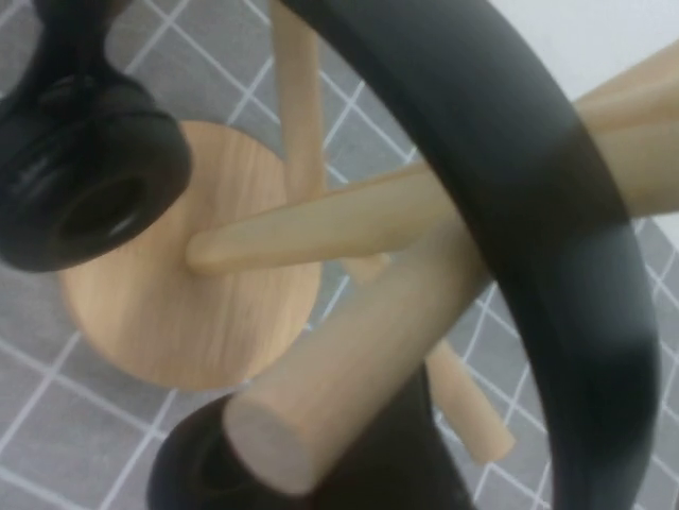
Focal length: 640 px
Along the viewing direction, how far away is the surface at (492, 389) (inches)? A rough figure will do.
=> about 16 in
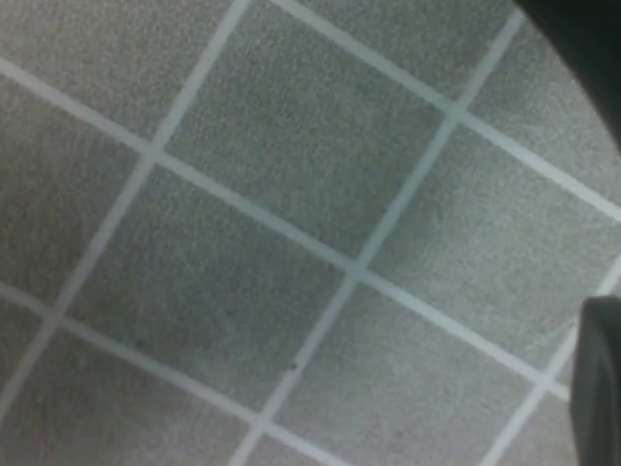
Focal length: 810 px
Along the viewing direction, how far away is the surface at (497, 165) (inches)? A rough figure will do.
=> about 7 in
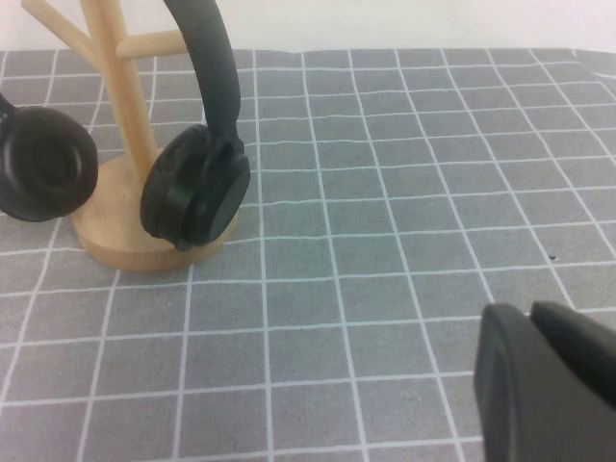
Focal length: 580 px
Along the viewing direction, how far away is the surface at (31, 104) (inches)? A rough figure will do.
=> about 21 in
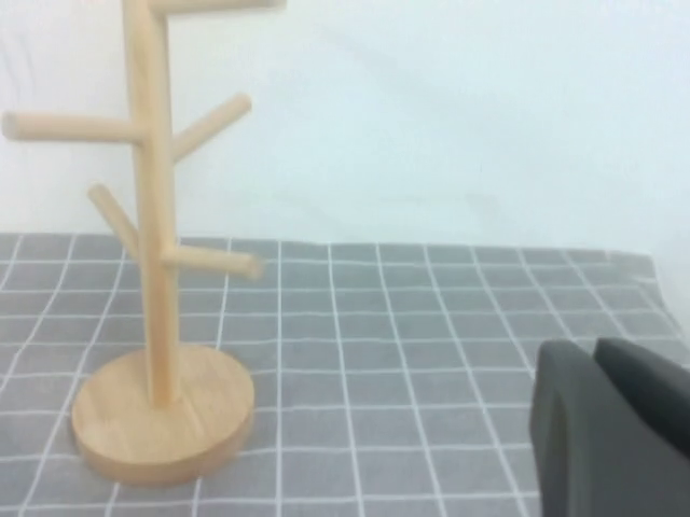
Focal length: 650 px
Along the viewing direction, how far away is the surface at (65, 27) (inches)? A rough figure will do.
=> about 22 in
